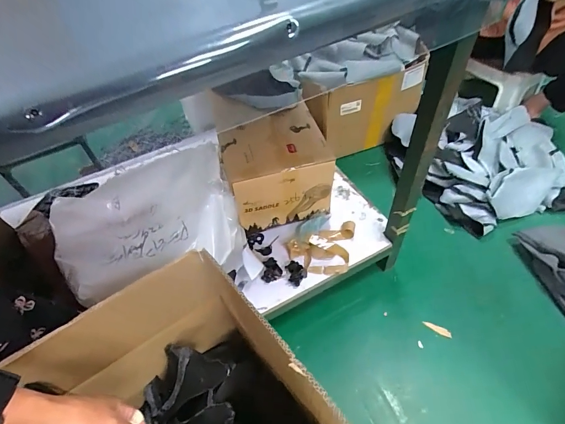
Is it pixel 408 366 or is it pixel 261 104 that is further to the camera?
pixel 261 104

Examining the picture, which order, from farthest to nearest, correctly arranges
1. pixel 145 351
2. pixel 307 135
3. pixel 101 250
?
pixel 307 135 → pixel 101 250 → pixel 145 351

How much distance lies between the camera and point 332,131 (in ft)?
4.27

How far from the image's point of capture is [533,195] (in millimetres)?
1103

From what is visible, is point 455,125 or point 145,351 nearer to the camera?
point 145,351

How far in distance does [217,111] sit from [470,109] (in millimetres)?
974

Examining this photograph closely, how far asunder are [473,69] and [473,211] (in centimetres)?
64.3

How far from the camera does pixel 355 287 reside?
3.301 feet

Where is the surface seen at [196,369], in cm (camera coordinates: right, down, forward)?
(-13.8, 25.2, 53.7)

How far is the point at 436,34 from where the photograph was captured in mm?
536

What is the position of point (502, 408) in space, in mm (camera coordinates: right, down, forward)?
(513, 457, 778)

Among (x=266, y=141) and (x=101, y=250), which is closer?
(x=101, y=250)

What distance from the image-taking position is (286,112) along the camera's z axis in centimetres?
95.9

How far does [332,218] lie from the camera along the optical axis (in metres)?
0.97

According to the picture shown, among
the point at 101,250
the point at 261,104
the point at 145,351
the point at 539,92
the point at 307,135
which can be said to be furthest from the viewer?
the point at 539,92

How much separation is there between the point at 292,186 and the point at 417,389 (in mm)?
592

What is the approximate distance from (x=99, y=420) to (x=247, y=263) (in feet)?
1.66

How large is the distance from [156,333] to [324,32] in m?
0.50

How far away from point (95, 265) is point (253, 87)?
0.62 metres

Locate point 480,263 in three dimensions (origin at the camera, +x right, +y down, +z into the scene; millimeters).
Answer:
(599, 156, 1013)

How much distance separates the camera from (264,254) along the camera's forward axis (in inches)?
36.41

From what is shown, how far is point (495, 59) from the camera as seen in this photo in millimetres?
1292

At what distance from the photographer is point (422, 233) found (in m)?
1.10
